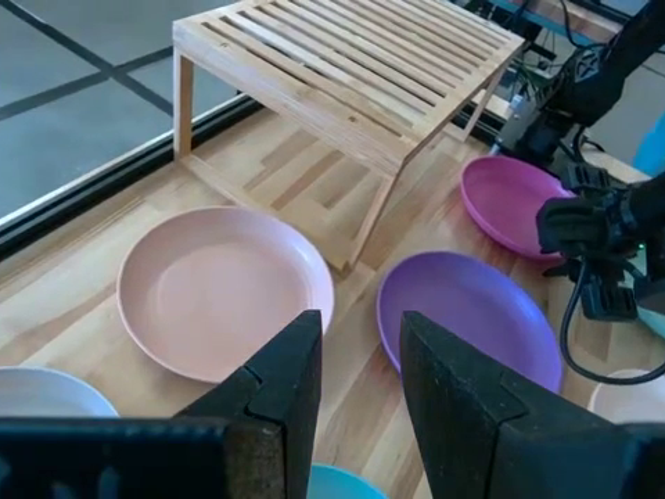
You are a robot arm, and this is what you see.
1. In the photo, does the purple plate near column 441, row 284 appear to the left of the hand?
[A] Yes [B] No
B
2. Along the approach axis only, how far from the fingertips to the pink plate near column 226, row 272?
[A] 0.707 meters [B] 0.150 meters [C] 0.326 meters [D] 0.069 meters
C
3. What lateral offset do the fingertips have to make up to be aligned with the pink plate near column 226, row 272?
[A] right: 0.112 meters [B] left: 0.112 meters
B
4. Determine the axial distance between the fingertips and the purple plate near column 441, row 284.
[A] 0.370 meters [B] 0.247 meters
A
